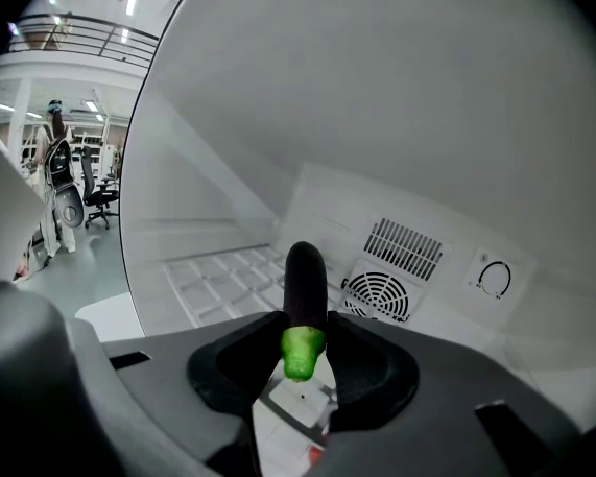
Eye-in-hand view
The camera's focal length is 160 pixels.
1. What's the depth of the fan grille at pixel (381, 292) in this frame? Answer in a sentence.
It's about 170 millimeters away.
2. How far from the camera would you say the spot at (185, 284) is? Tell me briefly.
Close to 119 millimeters.
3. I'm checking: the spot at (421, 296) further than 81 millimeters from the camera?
Yes
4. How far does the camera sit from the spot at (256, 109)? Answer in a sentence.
The camera is 87 millimeters from the spot at (256, 109).
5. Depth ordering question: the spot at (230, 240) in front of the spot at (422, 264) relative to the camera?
No
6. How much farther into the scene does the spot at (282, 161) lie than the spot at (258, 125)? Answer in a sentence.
Depth difference is 77 millimeters.
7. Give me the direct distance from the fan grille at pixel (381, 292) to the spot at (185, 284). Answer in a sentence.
That's roughly 205 millimeters.
